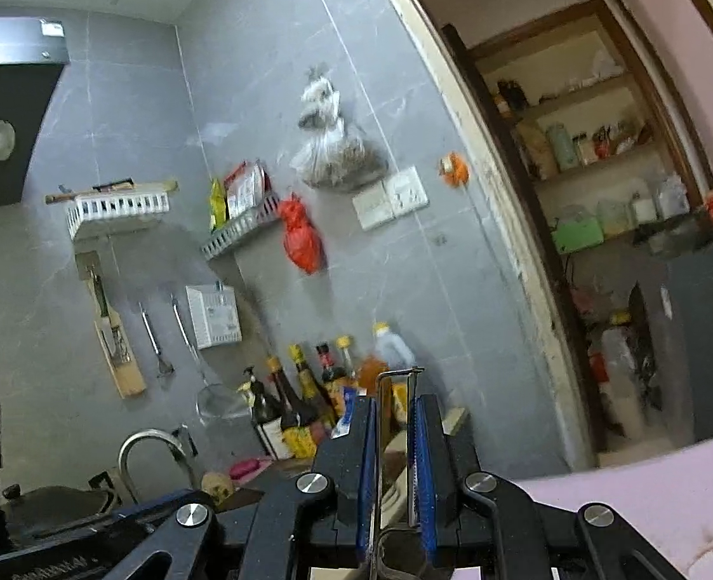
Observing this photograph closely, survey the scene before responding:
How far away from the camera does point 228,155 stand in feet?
3.603

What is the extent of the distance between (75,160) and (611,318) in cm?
221.5

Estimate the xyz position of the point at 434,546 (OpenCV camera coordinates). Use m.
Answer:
(0.015, 0.052, 0.065)

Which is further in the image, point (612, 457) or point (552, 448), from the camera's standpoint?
point (612, 457)

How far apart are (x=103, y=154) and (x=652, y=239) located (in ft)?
6.315

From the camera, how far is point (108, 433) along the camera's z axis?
2.262ft

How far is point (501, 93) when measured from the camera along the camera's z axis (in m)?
1.798

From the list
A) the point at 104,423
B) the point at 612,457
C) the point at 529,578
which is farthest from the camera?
the point at 612,457

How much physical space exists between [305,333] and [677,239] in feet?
4.104

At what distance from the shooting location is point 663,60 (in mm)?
1097

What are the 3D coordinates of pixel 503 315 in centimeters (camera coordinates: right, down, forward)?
(30.7, 5.2, 77.8)

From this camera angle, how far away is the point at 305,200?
97.6 cm

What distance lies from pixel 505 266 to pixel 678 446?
3.877 ft

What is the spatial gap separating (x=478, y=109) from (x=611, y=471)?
2.407 feet

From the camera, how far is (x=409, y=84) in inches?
30.62

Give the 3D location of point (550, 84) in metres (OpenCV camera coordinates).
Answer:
(1.016, -1.132, 1.709)

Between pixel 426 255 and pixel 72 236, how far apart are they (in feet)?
2.712

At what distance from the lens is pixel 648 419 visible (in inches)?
53.72

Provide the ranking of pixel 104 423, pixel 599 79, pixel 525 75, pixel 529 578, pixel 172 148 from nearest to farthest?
pixel 529 578
pixel 104 423
pixel 172 148
pixel 599 79
pixel 525 75

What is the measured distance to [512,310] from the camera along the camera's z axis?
76.7 cm

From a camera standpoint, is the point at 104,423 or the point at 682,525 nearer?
the point at 682,525

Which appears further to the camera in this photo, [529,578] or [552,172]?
[552,172]

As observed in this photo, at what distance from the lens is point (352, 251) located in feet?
3.053
